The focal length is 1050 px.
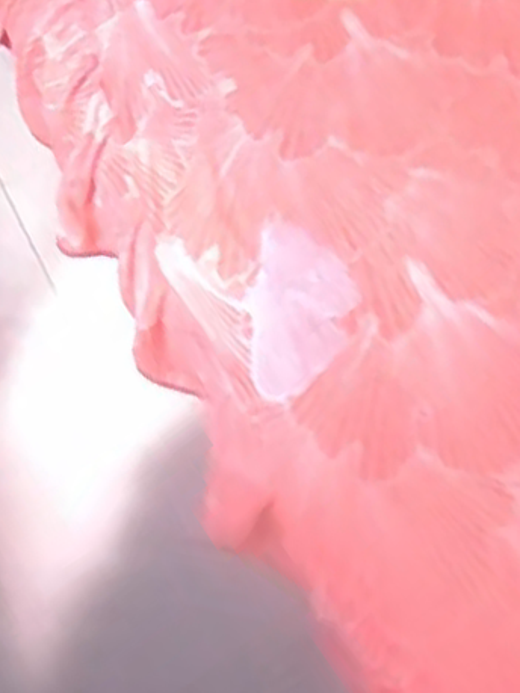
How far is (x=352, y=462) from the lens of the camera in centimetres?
75.9

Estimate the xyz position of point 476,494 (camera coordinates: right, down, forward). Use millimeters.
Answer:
(146, 99, 734)

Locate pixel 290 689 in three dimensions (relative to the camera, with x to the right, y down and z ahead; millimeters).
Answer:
(40, 464, 1483)

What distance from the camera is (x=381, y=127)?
877mm

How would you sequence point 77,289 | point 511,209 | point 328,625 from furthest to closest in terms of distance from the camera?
point 77,289 > point 511,209 > point 328,625

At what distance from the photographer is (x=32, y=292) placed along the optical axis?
1.598 metres

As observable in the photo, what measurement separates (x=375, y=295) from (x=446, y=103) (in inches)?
8.13

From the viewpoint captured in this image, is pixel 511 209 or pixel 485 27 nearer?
pixel 511 209

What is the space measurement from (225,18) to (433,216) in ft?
0.906

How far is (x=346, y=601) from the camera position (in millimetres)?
751

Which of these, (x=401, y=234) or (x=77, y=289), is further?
(x=77, y=289)

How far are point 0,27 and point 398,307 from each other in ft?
1.749

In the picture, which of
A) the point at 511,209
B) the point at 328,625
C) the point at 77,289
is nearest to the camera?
the point at 328,625

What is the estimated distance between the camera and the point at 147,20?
94.1 cm

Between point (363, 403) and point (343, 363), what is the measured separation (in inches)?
1.34

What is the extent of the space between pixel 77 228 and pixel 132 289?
0.106 m

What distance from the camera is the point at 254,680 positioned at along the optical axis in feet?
4.946

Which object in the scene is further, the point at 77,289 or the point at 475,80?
the point at 77,289

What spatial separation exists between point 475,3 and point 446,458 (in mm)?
450

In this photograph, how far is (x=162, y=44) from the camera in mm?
925

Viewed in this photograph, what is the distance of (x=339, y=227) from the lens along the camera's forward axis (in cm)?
82.4

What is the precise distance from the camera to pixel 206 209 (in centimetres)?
84.0

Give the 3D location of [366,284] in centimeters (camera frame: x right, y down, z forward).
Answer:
(8.1, -4.8, 80.3)
